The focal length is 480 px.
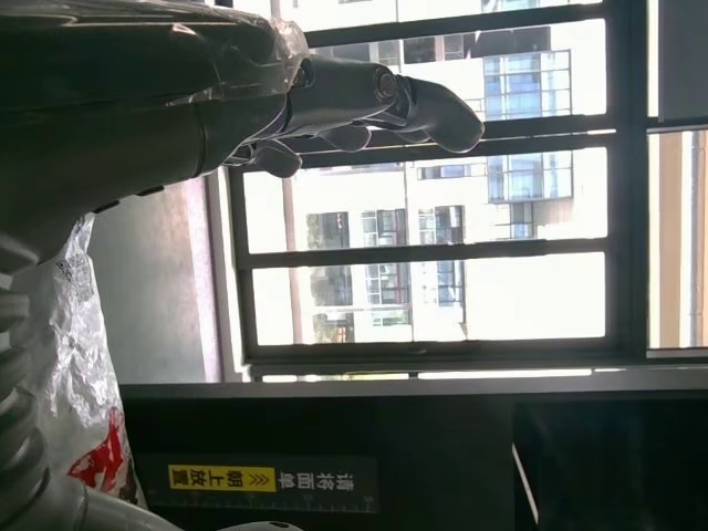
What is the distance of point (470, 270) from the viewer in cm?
282.5

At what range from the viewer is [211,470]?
0.400 metres

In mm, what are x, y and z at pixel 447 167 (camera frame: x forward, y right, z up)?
(2802, 543, 571)

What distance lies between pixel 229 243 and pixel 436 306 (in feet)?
4.332

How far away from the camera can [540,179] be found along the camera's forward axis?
8.875ft

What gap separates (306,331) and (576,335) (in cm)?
159.7

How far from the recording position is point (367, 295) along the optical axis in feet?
9.679

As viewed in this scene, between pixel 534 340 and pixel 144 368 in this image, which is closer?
pixel 144 368

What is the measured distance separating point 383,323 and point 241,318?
0.901m

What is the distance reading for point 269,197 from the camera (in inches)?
118.46

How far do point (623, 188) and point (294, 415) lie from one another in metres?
2.703

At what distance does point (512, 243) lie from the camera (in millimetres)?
2759

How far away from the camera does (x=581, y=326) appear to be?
2724 mm

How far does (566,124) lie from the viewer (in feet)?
8.610

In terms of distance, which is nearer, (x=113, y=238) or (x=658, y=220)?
(x=113, y=238)

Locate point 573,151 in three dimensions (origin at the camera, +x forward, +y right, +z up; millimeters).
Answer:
(2654, 1211, 633)

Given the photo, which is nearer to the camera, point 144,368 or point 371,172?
point 144,368

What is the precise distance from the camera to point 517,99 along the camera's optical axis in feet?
8.784

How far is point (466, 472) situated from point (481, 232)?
99.80 inches

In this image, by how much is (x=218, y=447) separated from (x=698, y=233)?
291.0 cm

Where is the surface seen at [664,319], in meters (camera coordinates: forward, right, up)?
(2.613, 1.690, -0.293)
